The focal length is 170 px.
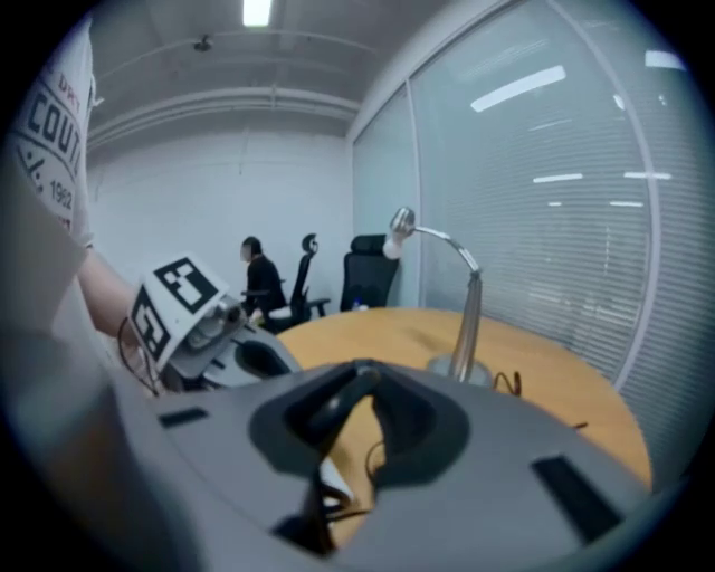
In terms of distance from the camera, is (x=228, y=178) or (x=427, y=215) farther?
(x=228, y=178)

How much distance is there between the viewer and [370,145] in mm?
1427

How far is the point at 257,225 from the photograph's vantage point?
1.73m

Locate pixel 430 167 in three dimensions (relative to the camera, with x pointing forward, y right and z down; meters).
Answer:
(0.847, 0.416, -0.682)

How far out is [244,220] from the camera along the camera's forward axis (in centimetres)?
166.5

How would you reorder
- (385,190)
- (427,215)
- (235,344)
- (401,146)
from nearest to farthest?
(235,344) < (427,215) < (401,146) < (385,190)

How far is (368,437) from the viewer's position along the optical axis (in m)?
0.21

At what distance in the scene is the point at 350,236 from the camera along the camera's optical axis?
2.08 m

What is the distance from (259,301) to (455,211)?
4.988 feet

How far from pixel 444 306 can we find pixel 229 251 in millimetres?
2200

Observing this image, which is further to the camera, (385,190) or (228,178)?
(228,178)

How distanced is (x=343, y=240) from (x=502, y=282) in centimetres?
176.7

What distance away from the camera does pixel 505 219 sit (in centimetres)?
54.2

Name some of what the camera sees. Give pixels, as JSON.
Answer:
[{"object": "black plug", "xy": [335, 404]}]

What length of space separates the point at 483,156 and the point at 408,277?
85.9cm

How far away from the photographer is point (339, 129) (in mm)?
1863

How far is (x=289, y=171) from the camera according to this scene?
1750 mm

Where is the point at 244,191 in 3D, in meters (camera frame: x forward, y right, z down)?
(1.609, -1.376, -1.058)
